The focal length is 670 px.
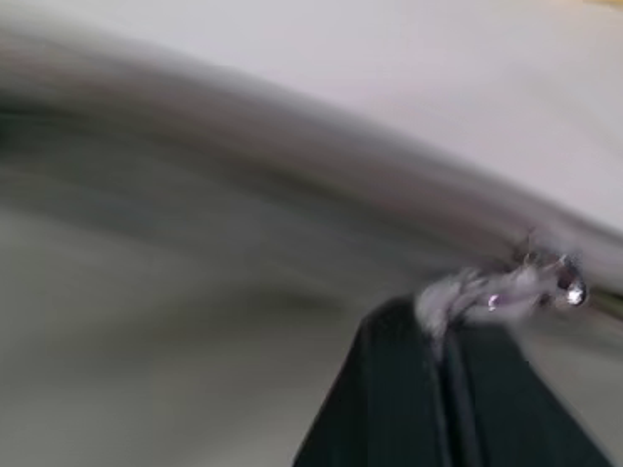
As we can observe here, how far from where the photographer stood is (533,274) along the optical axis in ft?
0.295

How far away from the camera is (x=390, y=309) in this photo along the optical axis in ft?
0.278

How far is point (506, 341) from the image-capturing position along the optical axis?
75 mm

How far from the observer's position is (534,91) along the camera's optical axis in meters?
0.295

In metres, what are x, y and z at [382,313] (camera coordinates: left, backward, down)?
(-0.009, -0.084, 0.010)

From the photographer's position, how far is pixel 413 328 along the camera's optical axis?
0.079 meters

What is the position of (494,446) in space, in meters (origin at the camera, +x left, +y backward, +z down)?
(-0.018, -0.061, 0.020)

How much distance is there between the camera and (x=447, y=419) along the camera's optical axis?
66 mm

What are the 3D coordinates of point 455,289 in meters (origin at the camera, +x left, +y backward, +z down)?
(-0.019, -0.087, 0.008)

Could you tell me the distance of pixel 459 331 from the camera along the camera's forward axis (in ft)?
0.253

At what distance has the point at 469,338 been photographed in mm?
75

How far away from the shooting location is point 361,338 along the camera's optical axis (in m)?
0.078
